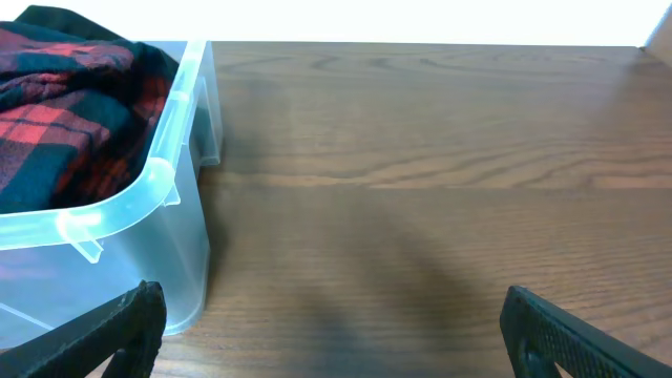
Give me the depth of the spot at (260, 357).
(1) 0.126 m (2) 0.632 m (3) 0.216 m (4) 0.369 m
(3)
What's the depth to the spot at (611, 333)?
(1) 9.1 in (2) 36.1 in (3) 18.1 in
(1)
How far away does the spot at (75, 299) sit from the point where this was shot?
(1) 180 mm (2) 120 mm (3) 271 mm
(1)
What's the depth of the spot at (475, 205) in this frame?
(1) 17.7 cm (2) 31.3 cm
(2)
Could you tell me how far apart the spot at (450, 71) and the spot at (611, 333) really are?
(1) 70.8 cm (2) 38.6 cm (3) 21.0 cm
(2)
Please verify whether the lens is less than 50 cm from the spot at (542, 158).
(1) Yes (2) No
(1)
